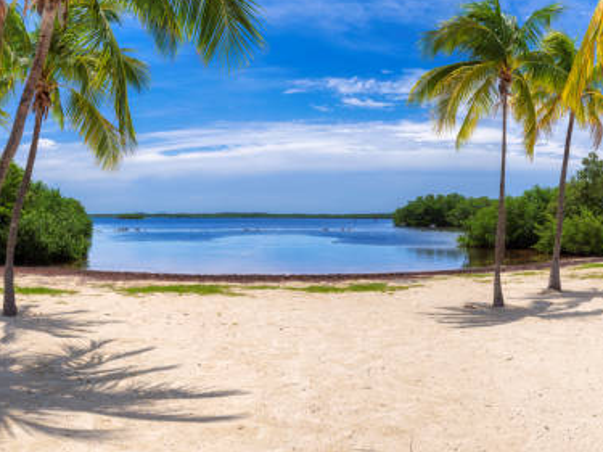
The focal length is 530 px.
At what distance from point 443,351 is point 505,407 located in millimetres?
2753

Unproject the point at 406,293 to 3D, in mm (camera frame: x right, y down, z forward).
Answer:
(3455, 2224, 16943)

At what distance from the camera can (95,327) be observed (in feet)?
36.1

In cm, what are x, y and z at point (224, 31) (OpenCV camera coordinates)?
(-119, -310, 863)

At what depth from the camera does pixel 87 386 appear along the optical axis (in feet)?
24.0

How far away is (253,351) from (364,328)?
2696 mm

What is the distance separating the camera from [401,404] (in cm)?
624

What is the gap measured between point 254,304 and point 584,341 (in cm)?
844

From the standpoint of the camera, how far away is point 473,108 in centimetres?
1407

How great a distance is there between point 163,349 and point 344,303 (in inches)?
260

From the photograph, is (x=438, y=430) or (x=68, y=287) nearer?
(x=438, y=430)

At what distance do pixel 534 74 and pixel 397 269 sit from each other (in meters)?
22.3

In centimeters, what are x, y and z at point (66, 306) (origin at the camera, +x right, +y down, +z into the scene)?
(-555, 194, 1352)

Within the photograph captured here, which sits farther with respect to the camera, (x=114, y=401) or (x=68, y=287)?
(x=68, y=287)

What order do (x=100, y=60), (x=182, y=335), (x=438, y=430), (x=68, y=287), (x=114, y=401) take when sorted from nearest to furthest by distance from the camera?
(x=438, y=430) → (x=114, y=401) → (x=182, y=335) → (x=100, y=60) → (x=68, y=287)

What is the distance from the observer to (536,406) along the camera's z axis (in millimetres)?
5922

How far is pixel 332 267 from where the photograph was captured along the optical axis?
117 feet

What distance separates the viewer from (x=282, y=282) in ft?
70.5

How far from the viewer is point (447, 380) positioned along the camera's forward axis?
710 cm

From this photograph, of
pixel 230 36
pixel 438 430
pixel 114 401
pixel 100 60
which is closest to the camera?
pixel 438 430

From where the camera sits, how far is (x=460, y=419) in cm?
571

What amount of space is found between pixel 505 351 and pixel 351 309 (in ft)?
17.9
